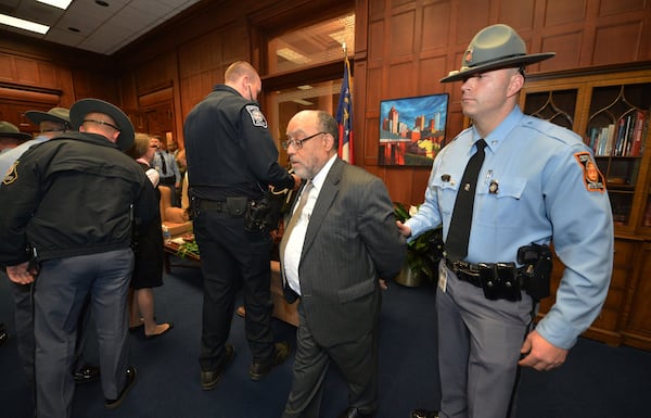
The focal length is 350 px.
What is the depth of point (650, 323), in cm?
213.1
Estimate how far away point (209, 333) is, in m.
1.784
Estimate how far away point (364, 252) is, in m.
1.358
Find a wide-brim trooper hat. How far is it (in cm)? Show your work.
Pixel: (495, 52)
Endpoints: (441, 79), (554, 52)
Apparent span = √((554 − 441)² + (79 − 52)²) = 116 px
Real span ≈ 37.7 cm
Distance from the camera = focal length × real span ÷ apparent span = 350 × 37.7 ÷ 116 = 113.8 cm
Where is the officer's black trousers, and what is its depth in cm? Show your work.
Pixel: (225, 282)
Endpoints: (218, 368), (227, 214)
Apparent span = √((227 − 218)² + (368 − 214)²) = 154 px
Real span ≈ 78.0 cm
Distance from the camera = focal length × real span ÷ apparent span = 350 × 78.0 ÷ 154 = 177.3 cm
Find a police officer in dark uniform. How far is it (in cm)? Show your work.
Pixel: (230, 218)
Endpoints: (230, 65), (253, 378)
Apparent span = √((253 − 230)² + (378 − 65)²) = 314 px
Real span ≈ 154.6 cm
Distance from the camera = focal length × real span ÷ apparent span = 350 × 154.6 ÷ 314 = 172.3 cm
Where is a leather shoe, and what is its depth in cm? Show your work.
Pixel: (218, 372)
Endpoints: (203, 389), (233, 347)
Apparent span = √((233 − 203)² + (389 − 347)²) = 52 px
Real span ≈ 26.6 cm
Distance from the camera = focal length × real span ÷ apparent span = 350 × 26.6 ÷ 52 = 179.0 cm
